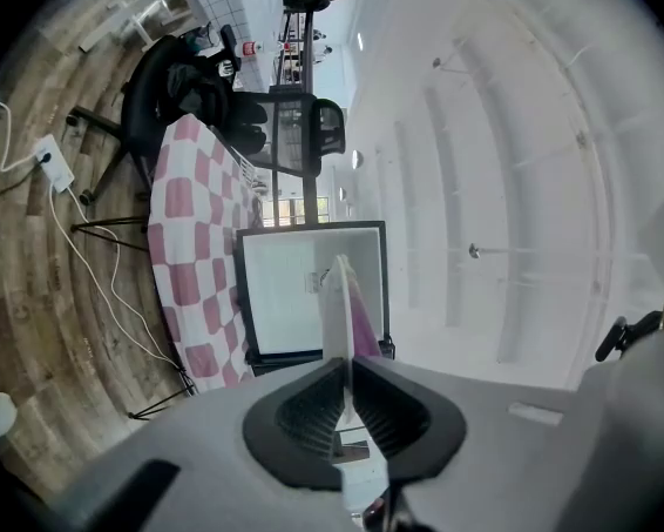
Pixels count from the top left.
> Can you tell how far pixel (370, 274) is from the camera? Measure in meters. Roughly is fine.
0.66 meters
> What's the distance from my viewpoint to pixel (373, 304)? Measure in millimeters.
640 millimeters
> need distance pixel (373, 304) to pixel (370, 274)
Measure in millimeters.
116 millimeters
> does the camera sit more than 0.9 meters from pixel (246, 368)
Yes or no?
no
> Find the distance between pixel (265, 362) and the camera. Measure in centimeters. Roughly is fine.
53 centimeters
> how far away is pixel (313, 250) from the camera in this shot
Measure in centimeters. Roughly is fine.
78 centimeters
